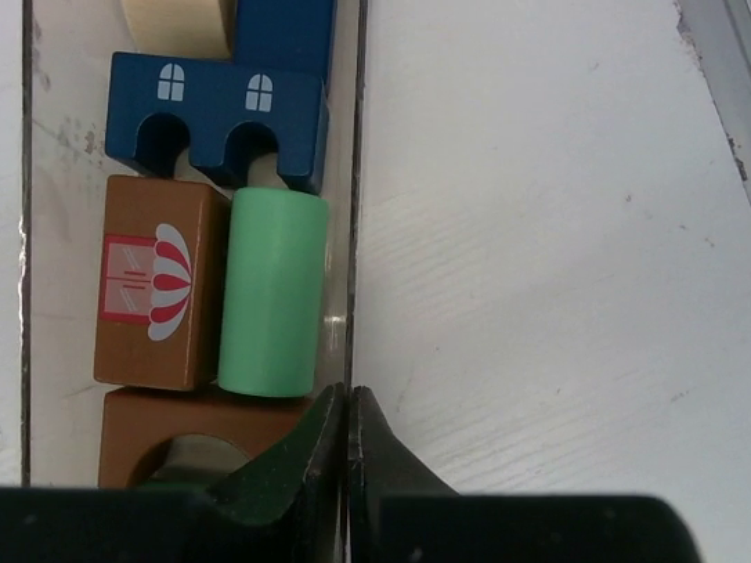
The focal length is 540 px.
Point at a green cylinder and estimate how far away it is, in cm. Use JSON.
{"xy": [280, 224], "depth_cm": 15.4}
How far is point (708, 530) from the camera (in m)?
0.198
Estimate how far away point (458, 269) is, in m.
0.189
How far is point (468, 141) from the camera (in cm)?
18.6
